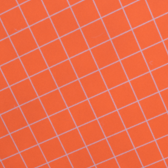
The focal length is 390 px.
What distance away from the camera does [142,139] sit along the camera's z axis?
0.23m

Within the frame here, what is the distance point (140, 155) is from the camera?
0.23 metres

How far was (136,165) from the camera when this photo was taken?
230 mm

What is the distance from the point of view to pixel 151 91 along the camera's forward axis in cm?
22.3

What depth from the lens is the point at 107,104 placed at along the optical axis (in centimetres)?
22.5
